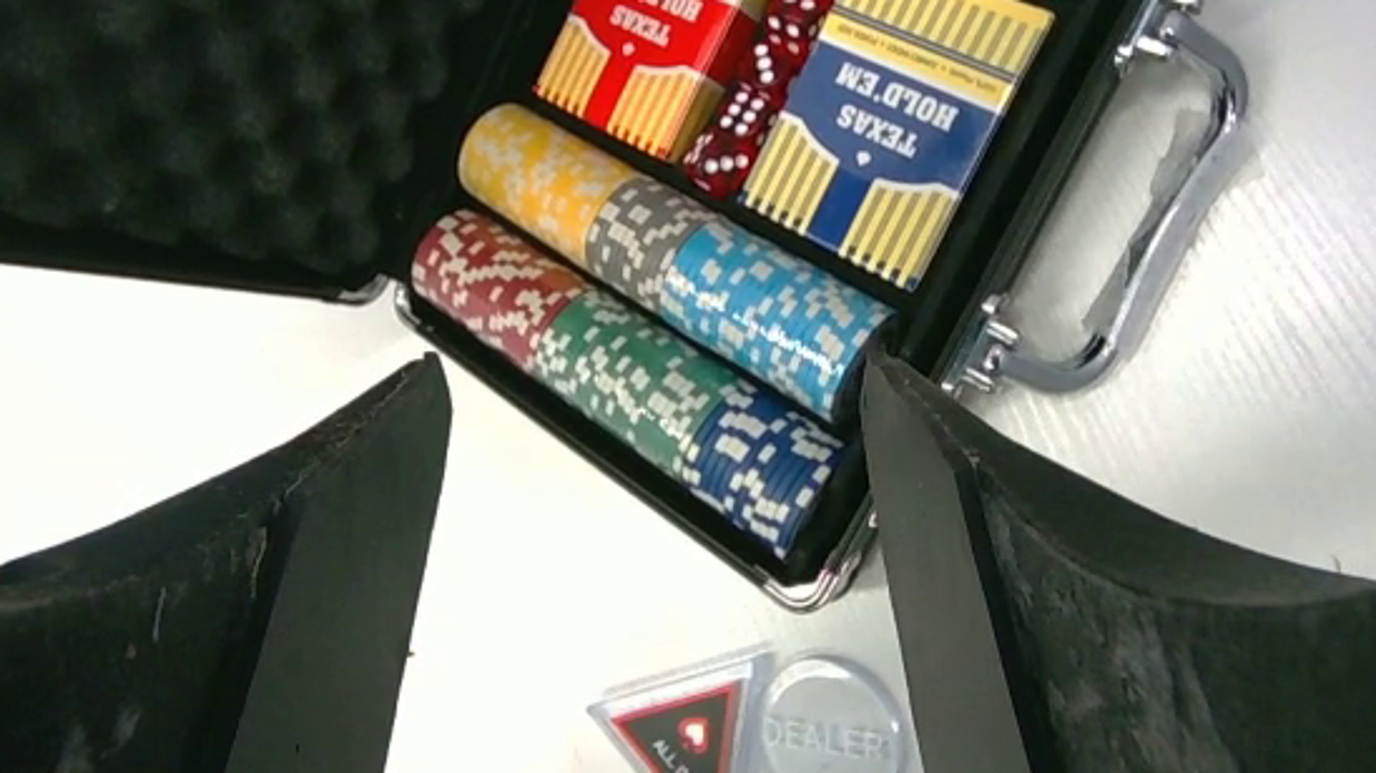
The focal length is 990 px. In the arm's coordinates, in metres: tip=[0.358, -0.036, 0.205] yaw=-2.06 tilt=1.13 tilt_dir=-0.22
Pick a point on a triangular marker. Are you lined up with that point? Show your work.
Triangular marker: pixel (674, 724)
Going straight down, the gripper lands at: (968, 408)
Offset right in the image ≈ -0.105 m
Offset up in the image ≈ -0.106 m
Image right, in the arm's axes = (cos(yaw), sin(yaw)) = (cos(-2.06), sin(-2.06)) = (-0.470, -0.883)
Image up, in the arm's axes = (-sin(yaw), cos(yaw)) = (0.883, -0.470)
Move = offset right × image right + offset up × image up = -0.105 × (-0.470, -0.883) + (-0.106) × (0.883, -0.470) = (-0.044, 0.143) m
New position = tip + move = (0.358, -0.036) + (-0.044, 0.143) = (0.314, 0.107) m
Distance to move = √((-0.044)² + 0.143²) = 0.150 m
Lined up (within 0.02 m)? 0.150 ≥ 0.02, so no
